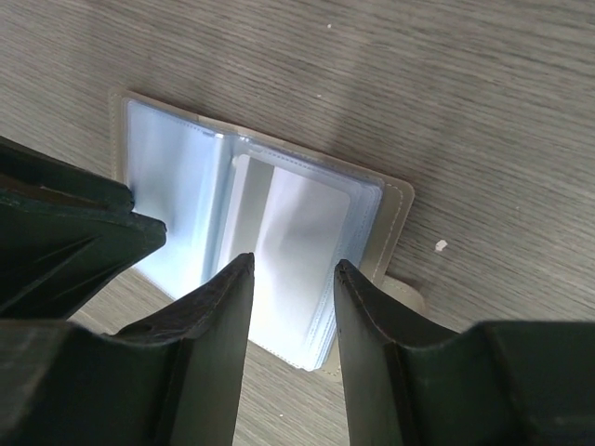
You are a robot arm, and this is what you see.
Input: Please estimate how far the surface at [183, 26] lies from the surface at [535, 316].
Output: It comes to 19.1 cm.
Input: From the camera's point of view, which is nearer: the surface at [228, 386] or the surface at [535, 316]?
Output: I'd say the surface at [228, 386].
Input: Quick one: depth of the surface at [428, 314]?
Output: 15.3 cm, roughly.
Input: What is the distance between the camera and the surface at [311, 180]?
Output: It's about 14.8 cm away.
Input: Give me the depth of the surface at [115, 219].
Output: 15.0 cm from the camera.
Input: How far is the surface at [228, 386] located from the surface at [115, 219]?
Output: 8.9 cm or so.
Input: In this picture, how far from the camera is the surface at [183, 26]?
Output: Maybe 16.4 cm.
